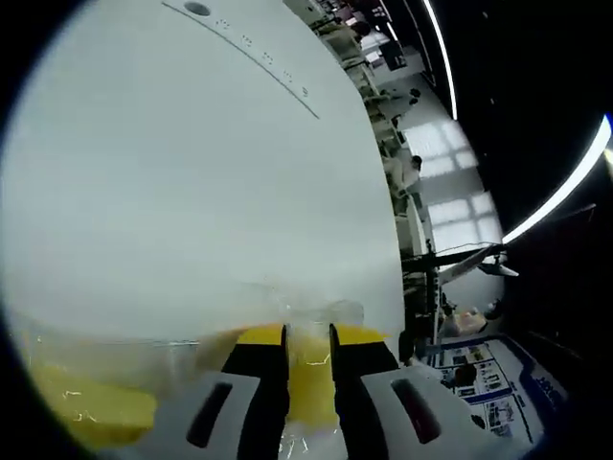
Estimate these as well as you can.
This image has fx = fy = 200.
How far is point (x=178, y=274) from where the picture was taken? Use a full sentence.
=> Relative to the camera, point (x=178, y=274) sits at a depth of 8.9 cm.
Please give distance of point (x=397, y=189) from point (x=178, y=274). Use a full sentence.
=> Measured point to point, point (x=397, y=189) and point (x=178, y=274) are 385.8 cm apart.
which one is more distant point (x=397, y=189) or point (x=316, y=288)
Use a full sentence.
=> From the camera's viewpoint, the farther of point (x=397, y=189) and point (x=316, y=288) is point (x=397, y=189).
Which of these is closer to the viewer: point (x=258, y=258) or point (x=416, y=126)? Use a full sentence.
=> Comparing point (x=258, y=258) and point (x=416, y=126), the smaller distance from the camera belongs to point (x=258, y=258).
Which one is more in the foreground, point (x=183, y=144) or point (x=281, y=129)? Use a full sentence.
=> Comparing how far point (x=183, y=144) and point (x=281, y=129) are from the camera, the nearer is point (x=183, y=144).
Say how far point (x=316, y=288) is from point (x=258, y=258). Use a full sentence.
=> Going straight from point (x=316, y=288) to point (x=258, y=258) covers 7.6 cm.
